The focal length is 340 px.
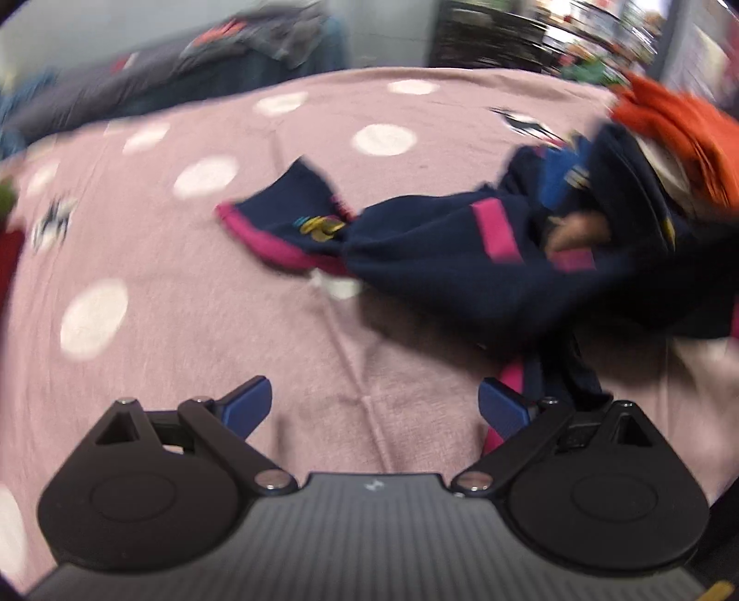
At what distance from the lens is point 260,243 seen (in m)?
0.236

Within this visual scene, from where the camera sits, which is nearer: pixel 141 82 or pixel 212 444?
pixel 212 444

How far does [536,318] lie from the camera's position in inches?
6.09

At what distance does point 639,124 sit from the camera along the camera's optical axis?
0.928 feet

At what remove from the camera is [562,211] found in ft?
0.588

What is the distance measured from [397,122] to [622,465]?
40.6 centimetres

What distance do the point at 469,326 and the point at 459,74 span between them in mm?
486

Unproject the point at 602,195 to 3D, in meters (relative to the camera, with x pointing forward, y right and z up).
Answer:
(0.147, 0.121, 0.055)

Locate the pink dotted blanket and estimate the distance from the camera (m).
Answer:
[193, 324], 0.202 m

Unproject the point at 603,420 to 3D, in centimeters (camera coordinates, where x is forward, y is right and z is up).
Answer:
(7.3, 6.2, -3.3)

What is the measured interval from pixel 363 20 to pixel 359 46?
0.134 metres

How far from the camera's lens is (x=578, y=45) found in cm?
265.8

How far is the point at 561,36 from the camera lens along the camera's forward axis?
8.952 feet

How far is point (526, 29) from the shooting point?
763mm

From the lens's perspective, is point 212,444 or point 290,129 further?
point 290,129

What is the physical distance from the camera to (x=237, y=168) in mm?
313

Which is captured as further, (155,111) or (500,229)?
(155,111)

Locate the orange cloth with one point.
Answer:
[683,129]

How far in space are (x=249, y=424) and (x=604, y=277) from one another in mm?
170
